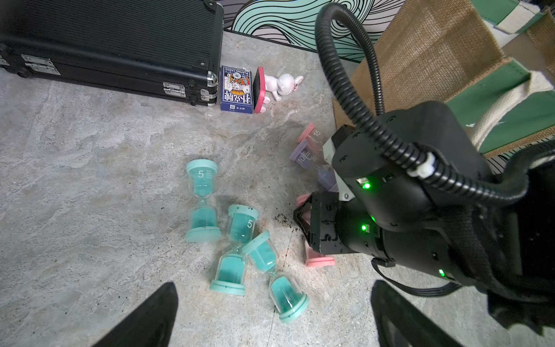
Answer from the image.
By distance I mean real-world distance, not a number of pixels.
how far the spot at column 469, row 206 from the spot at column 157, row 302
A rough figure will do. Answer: Roughly 154 mm.
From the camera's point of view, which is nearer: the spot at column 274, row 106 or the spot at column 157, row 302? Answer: The spot at column 157, row 302.
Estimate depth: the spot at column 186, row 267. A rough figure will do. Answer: Roughly 252 mm.
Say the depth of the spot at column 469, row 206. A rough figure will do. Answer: Roughly 101 mm.
